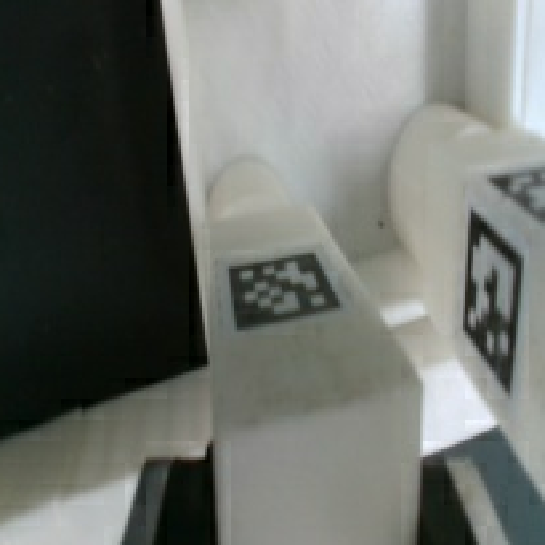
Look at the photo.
**Question:** Which lies at a shorter distance from the camera: the surface at <81, 370> or the surface at <437, 219>?
[A] the surface at <437, 219> [B] the surface at <81, 370>
**Answer:** A

**Question:** What distance separates the surface at <479, 22> from the camera?
[A] 22 cm [B] 14 cm
**Answer:** B

**Question:** How far apart, point to point, are the surface at <437, 219> and the surface at <479, 22>?
[A] 3 cm [B] 6 cm [C] 4 cm
**Answer:** C

**Question:** How far is the surface at <14, 256> from me, looking through this camera?
[A] 9 cm [B] 14 cm
**Answer:** B

